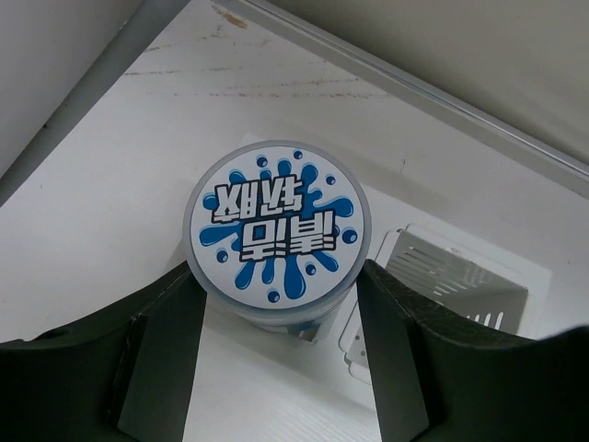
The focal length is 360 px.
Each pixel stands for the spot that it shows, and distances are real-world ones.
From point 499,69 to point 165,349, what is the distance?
0.388 meters

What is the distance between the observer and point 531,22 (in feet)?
0.962

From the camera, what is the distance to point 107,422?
0.236ft

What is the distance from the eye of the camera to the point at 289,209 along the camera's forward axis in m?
0.124

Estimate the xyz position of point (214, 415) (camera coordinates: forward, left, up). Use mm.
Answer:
(284, 65, -150)

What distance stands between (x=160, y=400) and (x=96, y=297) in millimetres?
252

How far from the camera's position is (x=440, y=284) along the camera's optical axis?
0.224m

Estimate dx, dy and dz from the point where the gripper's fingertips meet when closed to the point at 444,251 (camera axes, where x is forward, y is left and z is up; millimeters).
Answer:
(45, -85, 2)

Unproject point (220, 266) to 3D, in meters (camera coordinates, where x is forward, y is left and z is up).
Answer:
(0.117, 0.025, -0.013)

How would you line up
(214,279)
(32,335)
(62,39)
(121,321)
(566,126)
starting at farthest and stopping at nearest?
(62,39) > (566,126) > (32,335) > (214,279) > (121,321)

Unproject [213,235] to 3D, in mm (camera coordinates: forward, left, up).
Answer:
(121, 28, -3)

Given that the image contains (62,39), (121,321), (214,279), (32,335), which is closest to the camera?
(121,321)

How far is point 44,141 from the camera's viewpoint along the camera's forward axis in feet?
1.305

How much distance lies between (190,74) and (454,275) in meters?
0.323

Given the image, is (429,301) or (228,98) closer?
(429,301)

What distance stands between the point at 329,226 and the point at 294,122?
265mm

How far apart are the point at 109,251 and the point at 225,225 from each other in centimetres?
24.3

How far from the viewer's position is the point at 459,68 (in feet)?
1.224

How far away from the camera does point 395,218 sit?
0.198m

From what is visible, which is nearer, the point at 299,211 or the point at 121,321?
the point at 121,321

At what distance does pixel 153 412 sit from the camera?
0.297 feet

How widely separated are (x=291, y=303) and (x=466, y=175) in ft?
0.990

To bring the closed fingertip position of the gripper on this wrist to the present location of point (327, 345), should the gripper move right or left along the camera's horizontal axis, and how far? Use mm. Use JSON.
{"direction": "right", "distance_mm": 21}

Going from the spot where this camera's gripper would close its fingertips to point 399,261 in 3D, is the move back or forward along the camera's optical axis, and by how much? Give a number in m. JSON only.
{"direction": "forward", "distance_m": 0.072}

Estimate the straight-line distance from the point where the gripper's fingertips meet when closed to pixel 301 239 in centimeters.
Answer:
3.3

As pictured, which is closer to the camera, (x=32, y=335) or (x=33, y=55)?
(x=32, y=335)

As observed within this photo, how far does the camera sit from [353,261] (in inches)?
4.56
